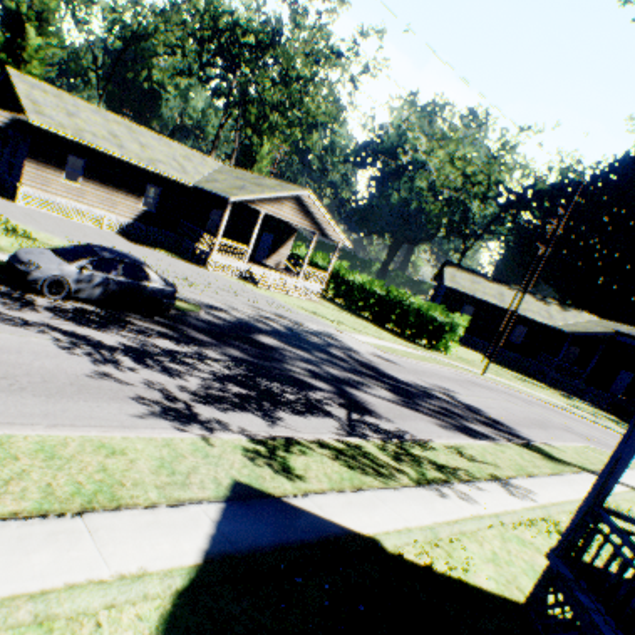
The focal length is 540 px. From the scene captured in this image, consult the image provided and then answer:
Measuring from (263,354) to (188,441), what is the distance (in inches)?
352

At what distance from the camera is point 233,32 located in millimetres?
61166

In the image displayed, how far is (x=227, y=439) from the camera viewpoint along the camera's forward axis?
9924 mm

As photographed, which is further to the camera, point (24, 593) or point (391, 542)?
point (391, 542)

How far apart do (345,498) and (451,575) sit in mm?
2169

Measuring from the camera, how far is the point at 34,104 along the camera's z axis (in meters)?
30.1

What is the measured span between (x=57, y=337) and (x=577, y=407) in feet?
114

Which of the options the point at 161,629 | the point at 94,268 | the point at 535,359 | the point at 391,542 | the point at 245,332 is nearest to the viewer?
the point at 161,629

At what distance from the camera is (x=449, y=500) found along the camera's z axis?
37.5ft

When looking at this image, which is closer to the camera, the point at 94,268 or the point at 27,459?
the point at 27,459

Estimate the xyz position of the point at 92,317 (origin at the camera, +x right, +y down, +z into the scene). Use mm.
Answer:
(-6305, 53, 14668)

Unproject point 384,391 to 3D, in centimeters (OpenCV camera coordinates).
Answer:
(241, 282, 1982)

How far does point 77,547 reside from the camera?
18.1ft

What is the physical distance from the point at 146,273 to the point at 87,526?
1164 centimetres

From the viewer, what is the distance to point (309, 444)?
11.3 m

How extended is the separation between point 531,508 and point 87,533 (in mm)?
10922

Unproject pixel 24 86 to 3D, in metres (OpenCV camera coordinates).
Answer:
(-16.74, -12.87, 31.39)

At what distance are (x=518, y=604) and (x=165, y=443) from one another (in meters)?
6.40

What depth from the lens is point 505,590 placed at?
28.4ft

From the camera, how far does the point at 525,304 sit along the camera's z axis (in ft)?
171

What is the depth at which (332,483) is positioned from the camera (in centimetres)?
988

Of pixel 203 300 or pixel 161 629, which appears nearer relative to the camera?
pixel 161 629

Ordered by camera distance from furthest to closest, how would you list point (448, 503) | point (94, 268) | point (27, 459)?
1. point (94, 268)
2. point (448, 503)
3. point (27, 459)
